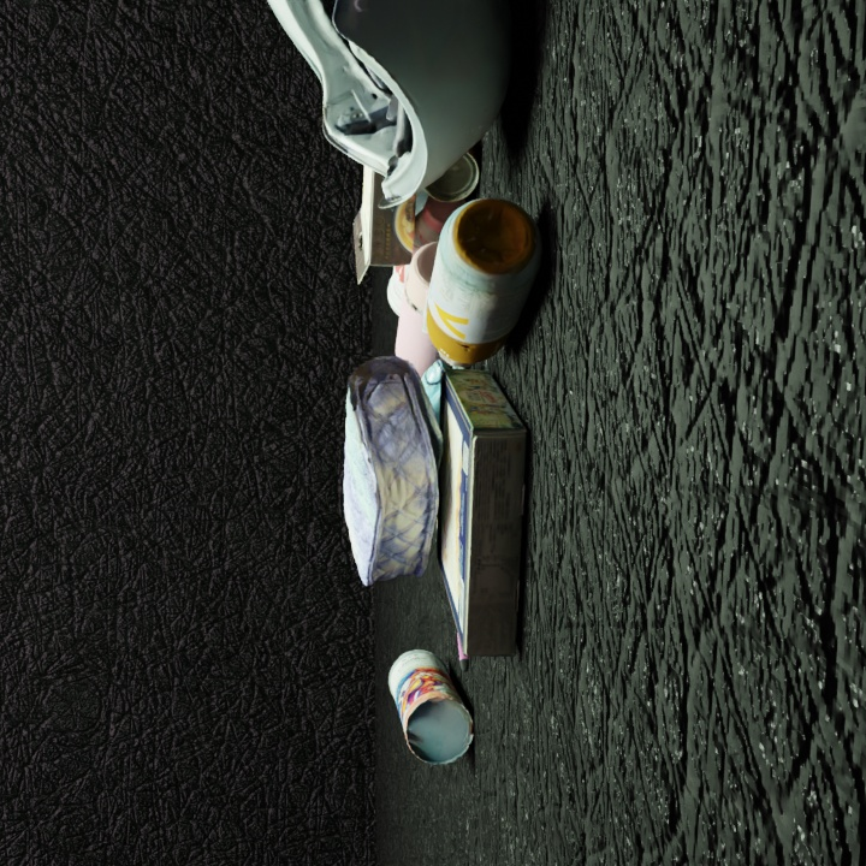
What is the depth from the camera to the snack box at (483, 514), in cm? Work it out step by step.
Edges: (483, 371), (483, 656)
Real size across the view ~ 22.7 cm
Size in the image = 656 - 371 = 285 px
Focal length ~ 1100 px
Distance = focal length * real size / size in the image = 1100 * 22.7 / 285 = 87.6 cm
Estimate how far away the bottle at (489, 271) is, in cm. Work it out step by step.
Edges: (500, 199), (465, 365)
Real size across the view ~ 12.1 cm
Size in the image = sqrt((500 - 465)**2 + (365 - 199)**2) = 170 px
Distance = focal length * real size / size in the image = 1100 * 12.1 / 170 = 78.3 cm
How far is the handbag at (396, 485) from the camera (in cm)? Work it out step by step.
Edges: (390, 356), (390, 579)
Real size across the view ~ 19.4 cm
Size in the image = 579 - 356 = 223 px
Distance = focal length * real size / size in the image = 1100 * 19.4 / 223 = 95.7 cm
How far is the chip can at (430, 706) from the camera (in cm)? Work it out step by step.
Edges: (412, 650), (450, 763)
Real size across the view ~ 12.9 cm
Size in the image = sqrt((450 - 412)**2 + (763 - 650)**2) = 119 px
Distance = focal length * real size / size in the image = 1100 * 12.9 / 119 = 119.2 cm
